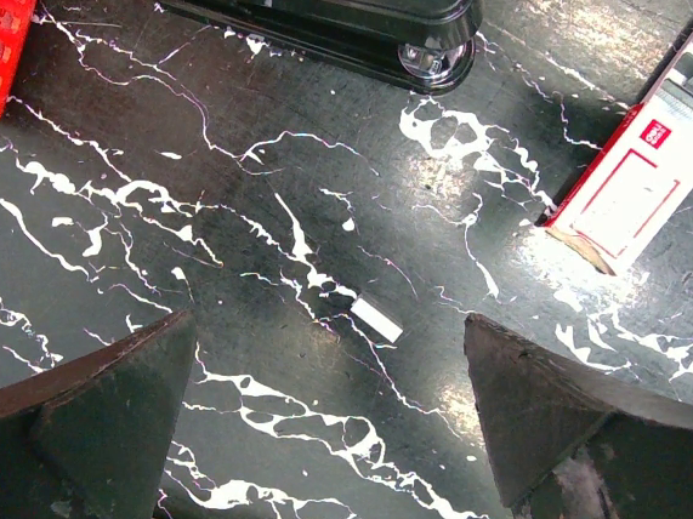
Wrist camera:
How far into the scene is the staple box @ [637, 187], counting from the camera (m)? No need to be exact. Answer in JSON.
Answer:
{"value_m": 0.21}
How far into the scene is the black stapler @ [319, 5], counting from the camera (m)? No need to be exact. Answer in JSON.
Answer:
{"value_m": 0.17}
How far into the scene is the spot at [561, 204], counting from the camera (m)? No need to be exact. Answer in JSON.
Answer:
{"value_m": 0.22}
How far into the scene is the spot at [254, 307], counting from the camera (m)? No need to be exact. Answer in JSON.
Answer:
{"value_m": 0.24}
How far into the scene is the spot at [4, 431], counting from the camera (m)? No need to be exact. Answer in JSON.
Answer:
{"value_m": 0.06}
